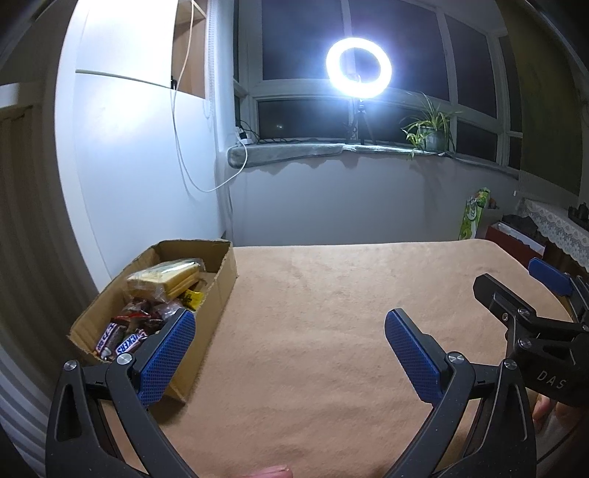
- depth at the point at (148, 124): 34.7 centimeters
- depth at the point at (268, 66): 119.8 centimeters
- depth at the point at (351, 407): 17.3 centimeters
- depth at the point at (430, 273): 36.4 centimeters
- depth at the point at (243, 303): 32.4 centimeters
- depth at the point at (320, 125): 143.2 centimeters
